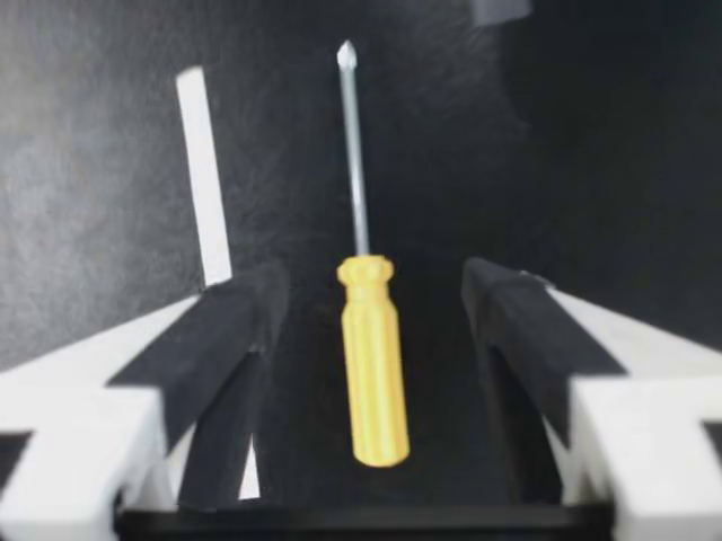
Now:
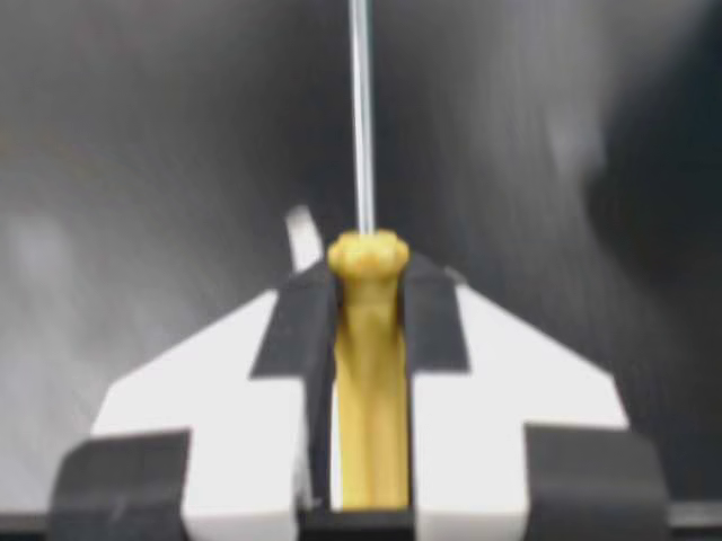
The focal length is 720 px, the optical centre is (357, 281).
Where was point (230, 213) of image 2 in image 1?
[106, 57]
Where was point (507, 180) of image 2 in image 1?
[422, 31]
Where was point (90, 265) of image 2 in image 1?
out of view
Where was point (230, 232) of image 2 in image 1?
[107, 81]
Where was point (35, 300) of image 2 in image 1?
out of view
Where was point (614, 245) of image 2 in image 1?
[529, 114]
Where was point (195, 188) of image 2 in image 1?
[62, 23]
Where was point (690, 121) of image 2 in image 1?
out of view
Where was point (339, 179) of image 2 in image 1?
[231, 20]
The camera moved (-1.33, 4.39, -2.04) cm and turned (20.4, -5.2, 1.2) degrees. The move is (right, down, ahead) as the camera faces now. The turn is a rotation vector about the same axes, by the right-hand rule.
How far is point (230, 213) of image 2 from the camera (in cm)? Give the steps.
Same point in image 1: (106, 57)
Lens distortion: small
Corrected for the turn = (106, 57) rotated by (-20.4, 5.2, -1.2) degrees = (185, 327)
Disparity in y = 327 - 213 = 114 px
Pixels from centre = 327 - 281 = 46 px
Depth = (focal length × move down - pixels from centre × move ahead) / disparity = (720 × 4.39 - 46 × (-2.04)) / 114 = (3160.8 - (-93.84)) / 114 = 3254.64 / 114 = 28.5 cm
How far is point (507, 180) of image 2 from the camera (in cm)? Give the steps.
Same point in image 1: (422, 31)
Lens distortion: small
Corrected for the turn = (422, 31) rotated by (-20.4, 5.2, -1.2) degrees = (481, 294)
Disparity in y = 294 - 180 = 114 px
Pixels from centre = 294 - 281 = 13 px
Depth = (focal length × move down - pixels from centre × move ahead) / disparity = (720 × 4.39 - 13 × (-2.04)) / 114 = (3160.8 - (-26.52)) / 114 = 3187.32 / 114 = 28.0 cm
